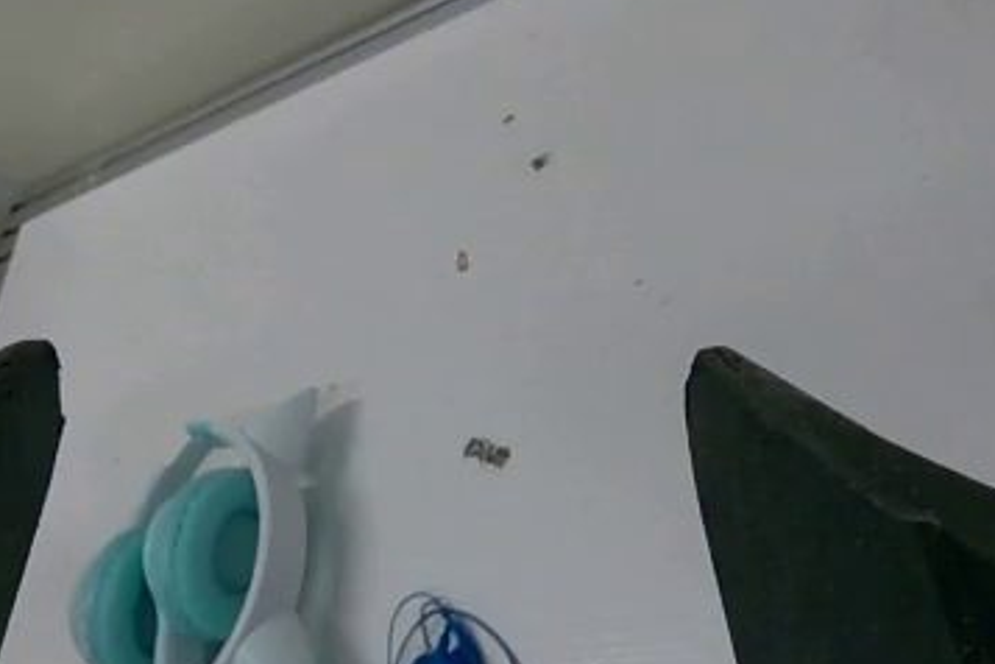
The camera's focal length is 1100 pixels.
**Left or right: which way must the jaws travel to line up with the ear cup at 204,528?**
Going by the photo, left.

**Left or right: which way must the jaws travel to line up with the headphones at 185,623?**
Going by the photo, left.

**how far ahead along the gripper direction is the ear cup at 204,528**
About 15.9 cm along the axis.

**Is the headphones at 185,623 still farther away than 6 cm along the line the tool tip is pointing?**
Yes

